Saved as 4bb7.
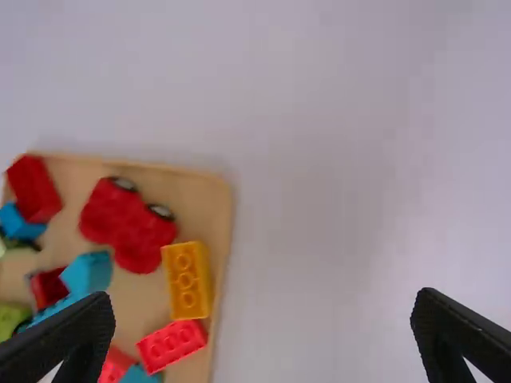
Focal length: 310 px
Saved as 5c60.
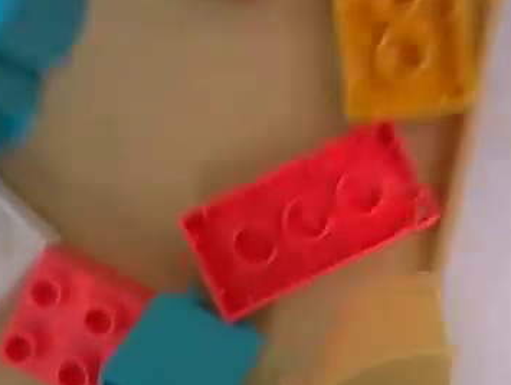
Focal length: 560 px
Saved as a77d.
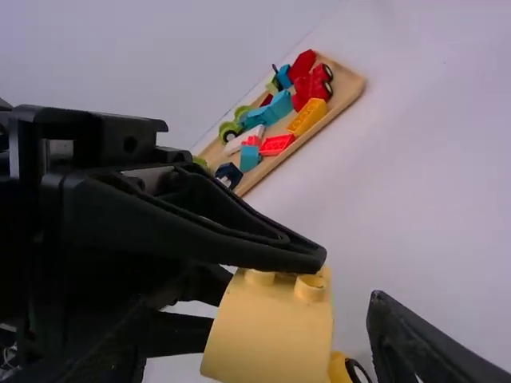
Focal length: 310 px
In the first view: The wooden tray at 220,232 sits 28.1 centimetres from the camera.
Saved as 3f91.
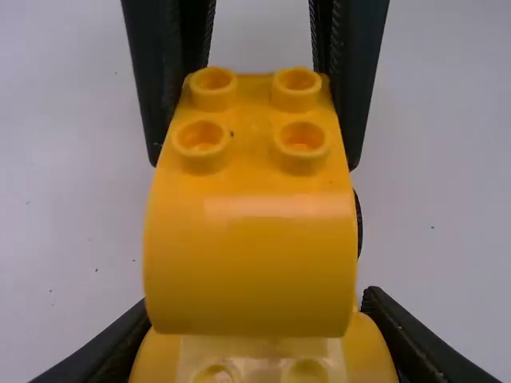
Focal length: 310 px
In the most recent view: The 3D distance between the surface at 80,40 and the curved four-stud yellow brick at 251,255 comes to 23.1 centimetres.
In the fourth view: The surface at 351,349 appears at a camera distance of 6.3 centimetres.
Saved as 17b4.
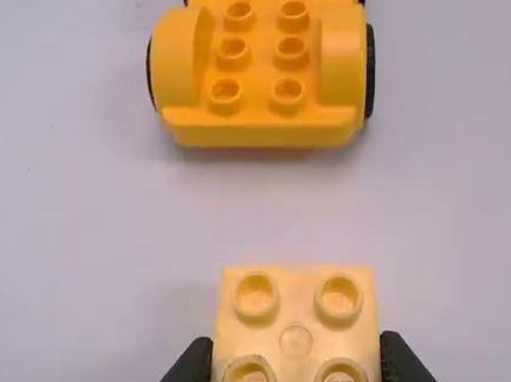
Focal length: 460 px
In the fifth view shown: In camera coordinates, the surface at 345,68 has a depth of 11.2 centimetres.
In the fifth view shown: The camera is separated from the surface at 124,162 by 14.2 centimetres.
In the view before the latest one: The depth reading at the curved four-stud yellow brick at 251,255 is 4.6 centimetres.
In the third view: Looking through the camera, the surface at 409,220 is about 26.8 centimetres away.
